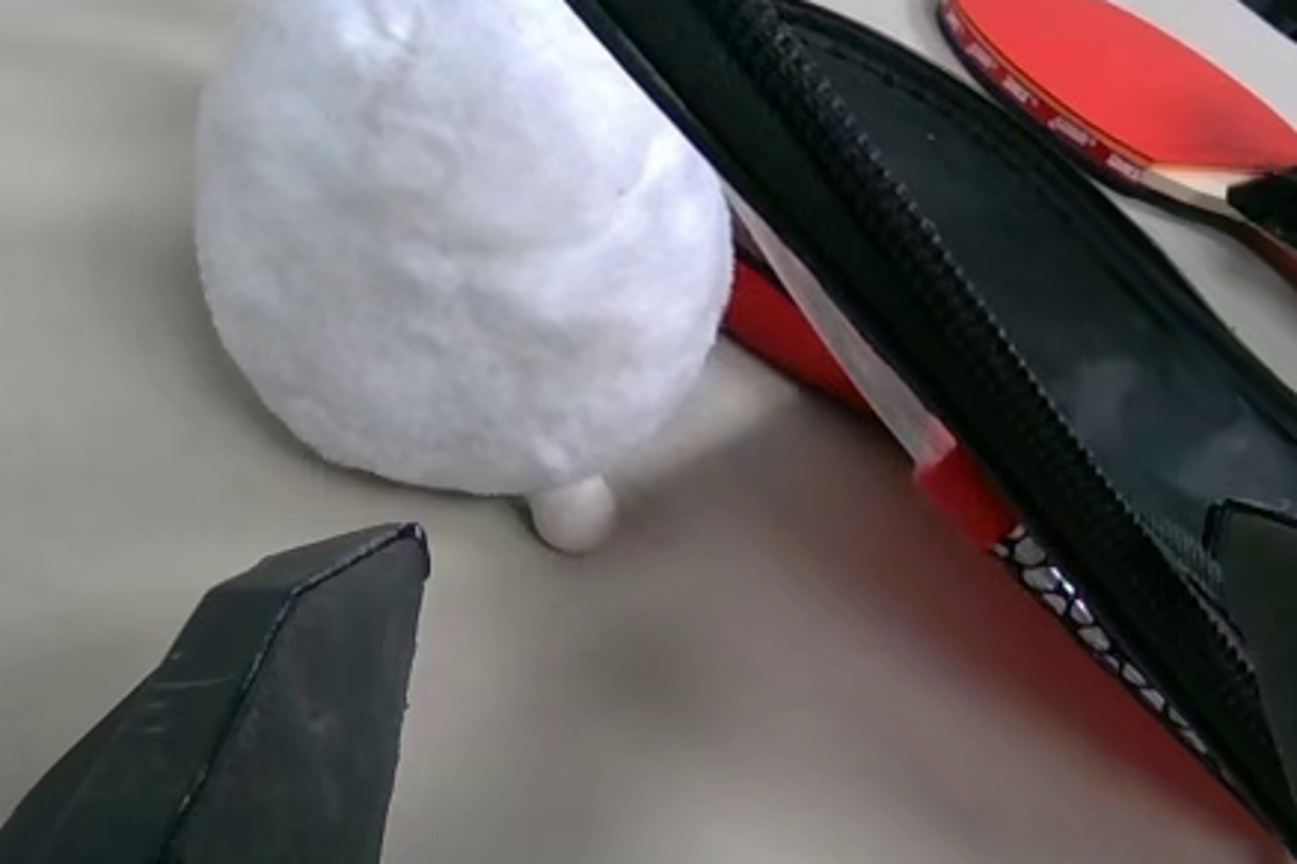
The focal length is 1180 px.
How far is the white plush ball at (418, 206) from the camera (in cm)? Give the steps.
Physical span ≈ 6.6 cm
Endpoints: (252, 19), (632, 448)
Span in pixels = √((632 - 252)² + (448 - 19)²) = 573 px
Depth = focal length × physical span / span in pixels = 1180 × 6.6 / 573 = 13.6 cm
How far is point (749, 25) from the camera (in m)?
0.09
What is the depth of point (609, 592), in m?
0.16
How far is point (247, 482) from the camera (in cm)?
14.7
